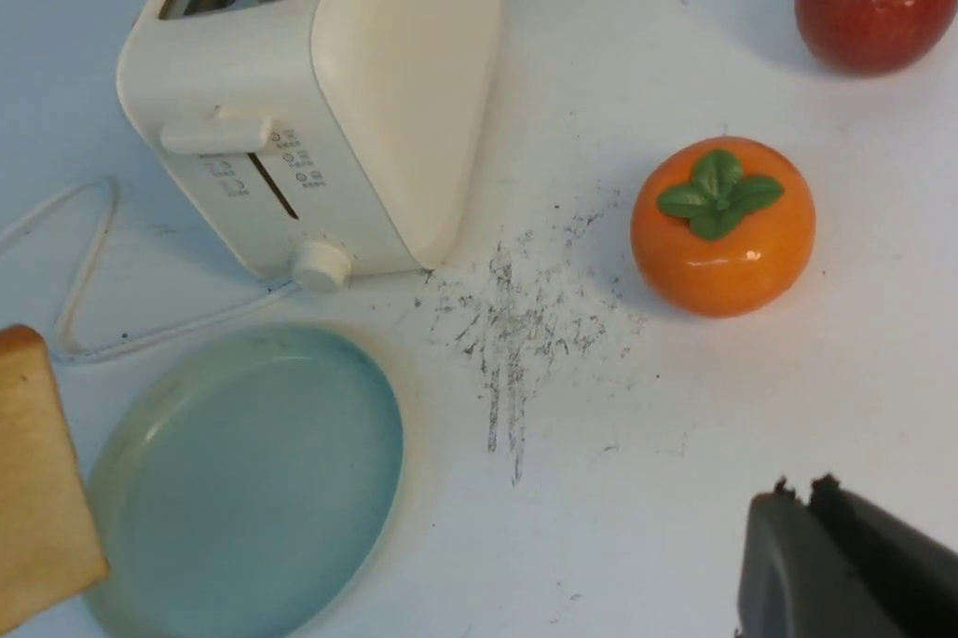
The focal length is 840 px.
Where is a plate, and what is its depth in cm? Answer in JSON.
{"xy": [242, 482], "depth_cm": 45.5}
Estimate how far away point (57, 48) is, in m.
0.801
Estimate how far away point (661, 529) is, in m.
0.371
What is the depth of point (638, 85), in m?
0.521
